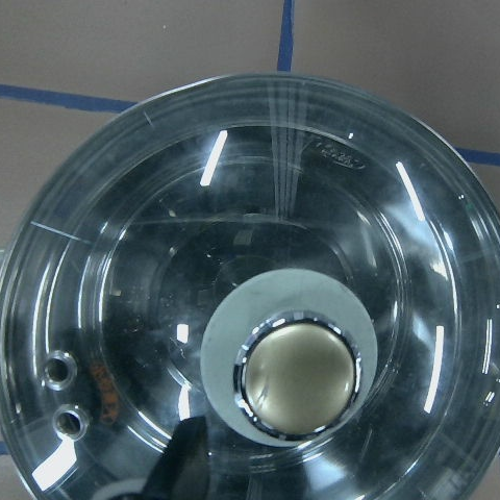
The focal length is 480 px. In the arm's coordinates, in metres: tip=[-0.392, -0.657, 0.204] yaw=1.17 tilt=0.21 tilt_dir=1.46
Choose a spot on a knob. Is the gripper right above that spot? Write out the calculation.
Knob: at (298, 377)
Spot straight below the gripper: (347, 418)
Error right in the picture ≈ -0.017 m
Error up in the picture ≈ 0.015 m
Picture right, in the arm's axes = (cos(yaw), sin(yaw)) = (cos(1.17), sin(1.17)) = (0.390, 0.921)
Picture up, in the arm's axes = (-sin(yaw), cos(yaw)) = (-0.921, 0.390)
Move = error right × picture right + error up × picture up = -0.017 × (0.390, 0.921) + 0.015 × (-0.921, 0.390) = (-0.020, -0.010) m
Target = tip + move = (-0.392, -0.657) + (-0.020, -0.010) = (-0.412, -0.667) m
Distance to move = √((-0.020)² + (-0.010)²) = 0.022 m
Lined up (within 0.02 m)? 0.022 ≥ 0.02, so no
